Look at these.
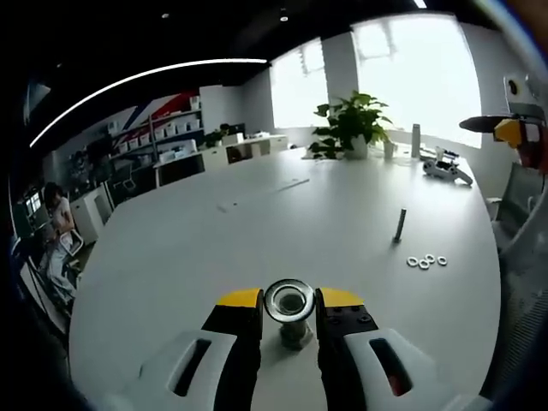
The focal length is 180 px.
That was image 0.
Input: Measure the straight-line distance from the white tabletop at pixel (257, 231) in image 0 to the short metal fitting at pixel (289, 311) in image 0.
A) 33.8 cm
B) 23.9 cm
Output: B) 23.9 cm
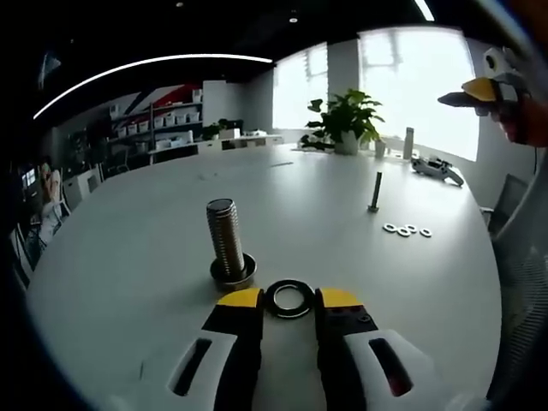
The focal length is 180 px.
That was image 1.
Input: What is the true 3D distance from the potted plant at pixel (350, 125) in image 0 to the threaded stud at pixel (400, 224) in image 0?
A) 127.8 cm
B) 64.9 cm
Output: B) 64.9 cm
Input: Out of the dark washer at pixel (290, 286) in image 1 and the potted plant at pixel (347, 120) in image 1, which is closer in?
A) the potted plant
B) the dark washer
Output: B) the dark washer
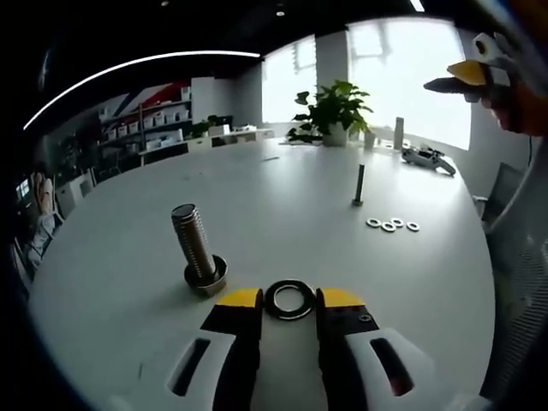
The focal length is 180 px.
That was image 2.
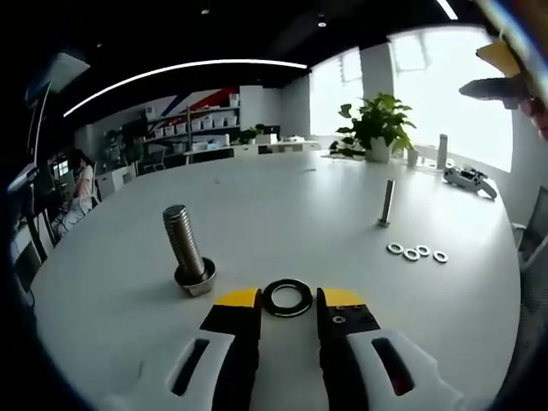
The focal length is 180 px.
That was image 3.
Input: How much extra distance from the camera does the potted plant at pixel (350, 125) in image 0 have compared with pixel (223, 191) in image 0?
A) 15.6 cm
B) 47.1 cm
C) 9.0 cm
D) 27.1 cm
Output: A) 15.6 cm
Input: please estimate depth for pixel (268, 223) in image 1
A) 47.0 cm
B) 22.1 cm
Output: B) 22.1 cm
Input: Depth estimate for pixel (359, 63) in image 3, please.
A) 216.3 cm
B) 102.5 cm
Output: A) 216.3 cm
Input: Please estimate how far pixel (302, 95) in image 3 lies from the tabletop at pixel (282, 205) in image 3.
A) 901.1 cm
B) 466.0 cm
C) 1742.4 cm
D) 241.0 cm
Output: B) 466.0 cm
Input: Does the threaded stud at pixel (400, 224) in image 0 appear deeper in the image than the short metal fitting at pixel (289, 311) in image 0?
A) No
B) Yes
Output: B) Yes
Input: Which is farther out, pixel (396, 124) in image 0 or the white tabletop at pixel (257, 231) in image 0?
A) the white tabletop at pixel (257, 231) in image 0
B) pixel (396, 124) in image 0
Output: B) pixel (396, 124) in image 0
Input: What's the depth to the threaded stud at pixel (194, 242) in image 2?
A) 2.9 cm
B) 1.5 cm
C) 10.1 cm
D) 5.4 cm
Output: C) 10.1 cm
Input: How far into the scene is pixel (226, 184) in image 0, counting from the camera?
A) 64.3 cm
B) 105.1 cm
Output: A) 64.3 cm
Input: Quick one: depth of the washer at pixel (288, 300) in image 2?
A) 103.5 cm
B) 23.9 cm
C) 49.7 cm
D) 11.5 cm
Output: D) 11.5 cm
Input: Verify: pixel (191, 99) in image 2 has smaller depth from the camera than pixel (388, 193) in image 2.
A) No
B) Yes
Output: A) No
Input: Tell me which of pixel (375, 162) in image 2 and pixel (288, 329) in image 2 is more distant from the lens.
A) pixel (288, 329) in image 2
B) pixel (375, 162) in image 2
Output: B) pixel (375, 162) in image 2
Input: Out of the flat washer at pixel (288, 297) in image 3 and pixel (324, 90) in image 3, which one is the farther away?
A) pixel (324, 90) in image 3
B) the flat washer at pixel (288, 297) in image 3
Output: A) pixel (324, 90) in image 3
